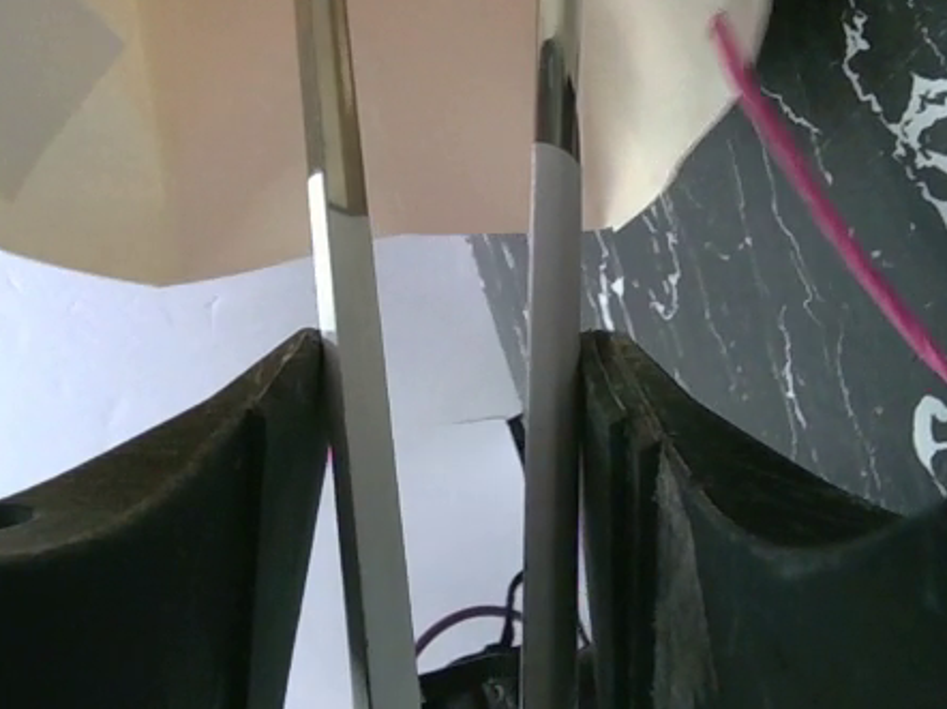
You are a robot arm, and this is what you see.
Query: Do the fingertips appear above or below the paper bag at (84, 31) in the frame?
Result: Below
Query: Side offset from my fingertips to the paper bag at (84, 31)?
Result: Left 7.5 cm
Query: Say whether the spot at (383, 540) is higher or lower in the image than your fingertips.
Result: Lower
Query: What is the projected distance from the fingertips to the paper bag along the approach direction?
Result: 7.0 cm
